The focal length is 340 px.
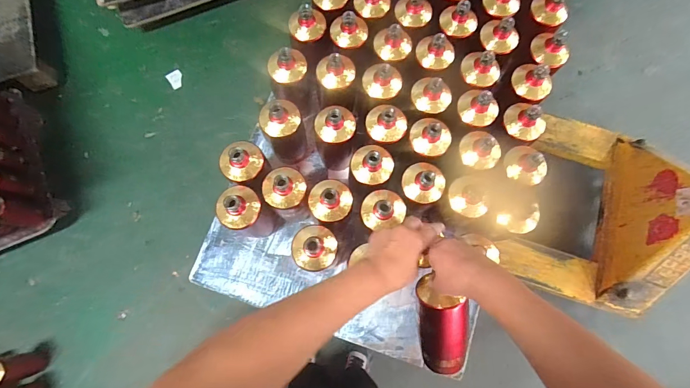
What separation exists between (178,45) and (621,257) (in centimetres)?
193.7

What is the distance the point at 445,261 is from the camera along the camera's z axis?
0.451m

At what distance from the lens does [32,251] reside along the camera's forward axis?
1.232 meters

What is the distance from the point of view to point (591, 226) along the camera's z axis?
1.308 meters

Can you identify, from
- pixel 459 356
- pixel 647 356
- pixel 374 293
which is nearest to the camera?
pixel 374 293

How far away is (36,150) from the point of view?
4.096 feet

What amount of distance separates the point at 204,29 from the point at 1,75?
30.38 inches

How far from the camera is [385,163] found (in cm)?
62.1

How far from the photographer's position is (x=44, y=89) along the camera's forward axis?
54.33 inches

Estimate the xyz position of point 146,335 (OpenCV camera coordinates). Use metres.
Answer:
(-0.727, 0.519, 1.253)

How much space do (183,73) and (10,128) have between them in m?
0.633

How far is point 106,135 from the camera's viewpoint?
138.3cm

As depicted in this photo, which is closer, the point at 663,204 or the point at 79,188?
the point at 663,204

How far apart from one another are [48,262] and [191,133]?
698mm

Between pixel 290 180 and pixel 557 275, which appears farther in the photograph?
pixel 557 275

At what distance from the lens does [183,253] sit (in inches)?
51.45

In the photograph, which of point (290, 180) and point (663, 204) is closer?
point (290, 180)

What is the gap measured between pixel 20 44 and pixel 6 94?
9.73 inches

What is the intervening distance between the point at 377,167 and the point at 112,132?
1295mm

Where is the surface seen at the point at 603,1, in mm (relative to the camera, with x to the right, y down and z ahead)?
(1331, -989, 1764)

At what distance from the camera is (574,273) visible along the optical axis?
118.8cm

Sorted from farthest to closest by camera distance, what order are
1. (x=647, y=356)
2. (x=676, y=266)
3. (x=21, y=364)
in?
(x=647, y=356), (x=21, y=364), (x=676, y=266)

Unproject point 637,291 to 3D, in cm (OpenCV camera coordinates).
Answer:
(96.2, 32.1, 112.5)
